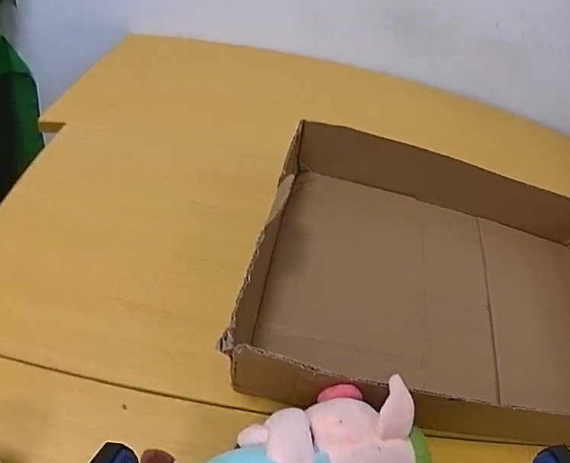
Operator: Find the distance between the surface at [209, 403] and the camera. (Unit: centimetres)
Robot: The surface at [209, 403] sits 38.0 centimetres from the camera.
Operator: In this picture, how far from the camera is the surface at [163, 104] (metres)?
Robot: The z-distance from the camera to the surface at [163, 104] is 0.723 metres.
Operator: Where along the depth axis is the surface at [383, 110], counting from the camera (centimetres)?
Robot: The range from the camera to the surface at [383, 110] is 82.7 centimetres.
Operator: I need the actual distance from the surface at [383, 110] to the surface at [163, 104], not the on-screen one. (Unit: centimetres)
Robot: The segment joining the surface at [383, 110] and the surface at [163, 104] has a length of 38.4 centimetres.
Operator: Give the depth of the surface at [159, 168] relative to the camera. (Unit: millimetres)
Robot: In this image, the depth of the surface at [159, 168] is roughly 599 millimetres.
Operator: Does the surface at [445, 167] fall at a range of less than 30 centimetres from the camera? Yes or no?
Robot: no
